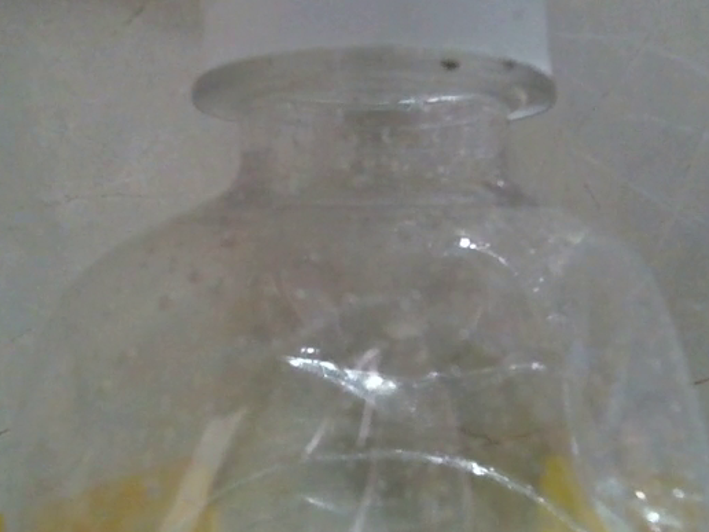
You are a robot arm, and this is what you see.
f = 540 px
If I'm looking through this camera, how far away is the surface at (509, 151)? 7.9 cm
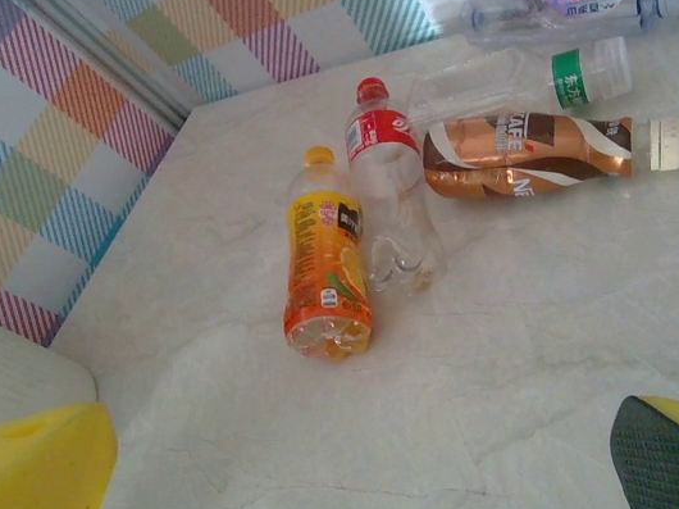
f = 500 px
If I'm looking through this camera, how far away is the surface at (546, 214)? 35.1 cm
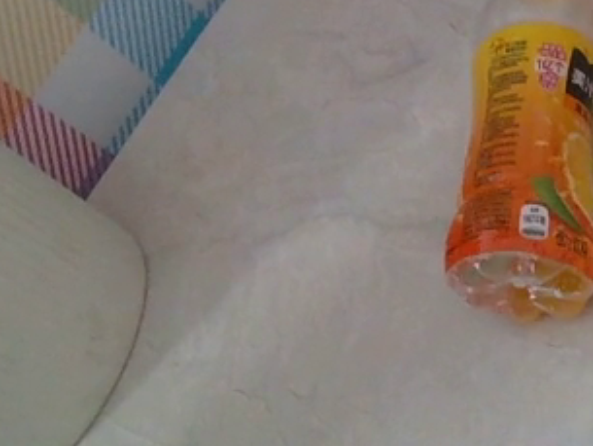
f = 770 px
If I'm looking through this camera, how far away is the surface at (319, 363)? 41.6 cm
